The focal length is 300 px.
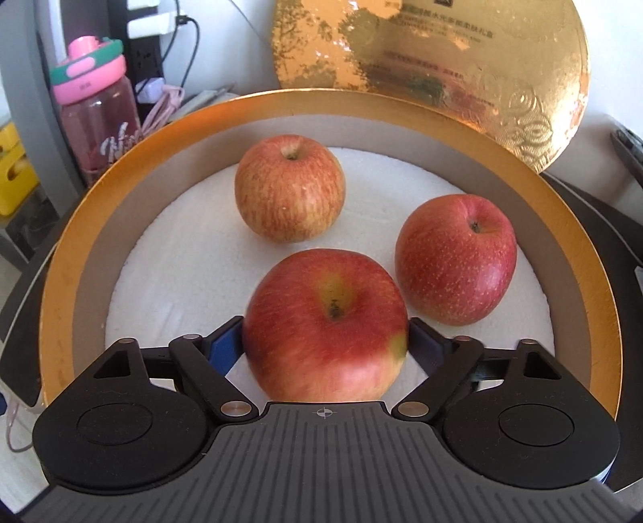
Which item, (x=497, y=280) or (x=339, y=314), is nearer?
(x=339, y=314)

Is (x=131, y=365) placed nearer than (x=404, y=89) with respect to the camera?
Yes

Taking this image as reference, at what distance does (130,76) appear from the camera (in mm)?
297

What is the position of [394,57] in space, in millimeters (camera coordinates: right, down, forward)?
(66, -201, 253)

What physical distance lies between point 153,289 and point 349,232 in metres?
0.154

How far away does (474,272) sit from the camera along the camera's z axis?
15.0 centimetres

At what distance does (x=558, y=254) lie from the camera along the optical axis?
197mm

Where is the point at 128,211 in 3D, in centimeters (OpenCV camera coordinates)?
(-15.2, -3.3, 18.9)

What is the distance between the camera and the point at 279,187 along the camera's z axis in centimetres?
17.5

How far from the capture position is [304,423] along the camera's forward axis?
0.055 meters

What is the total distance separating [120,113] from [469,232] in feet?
0.911

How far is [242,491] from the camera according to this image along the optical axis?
36 millimetres

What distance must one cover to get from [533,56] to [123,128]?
393 millimetres

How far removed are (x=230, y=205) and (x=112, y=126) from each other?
0.427 ft

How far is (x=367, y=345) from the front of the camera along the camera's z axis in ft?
0.333

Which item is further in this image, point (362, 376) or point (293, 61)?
point (293, 61)

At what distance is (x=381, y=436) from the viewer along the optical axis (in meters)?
0.050
